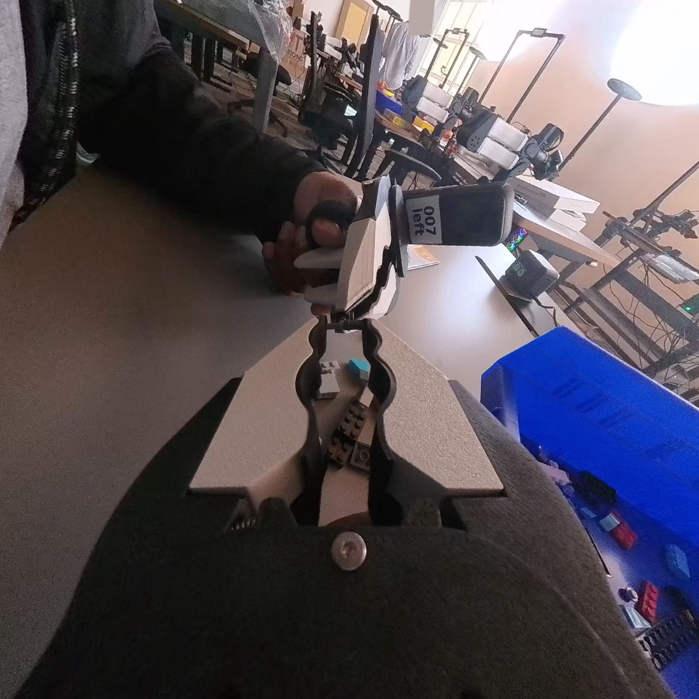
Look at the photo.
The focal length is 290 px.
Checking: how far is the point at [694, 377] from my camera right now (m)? Around 2.259 metres.
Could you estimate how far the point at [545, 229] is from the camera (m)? Around 1.153 metres.
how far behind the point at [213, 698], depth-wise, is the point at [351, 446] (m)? Around 0.158 metres.
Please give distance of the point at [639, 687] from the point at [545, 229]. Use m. Around 1.428 metres.
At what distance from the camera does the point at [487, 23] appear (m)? Around 4.493 metres.
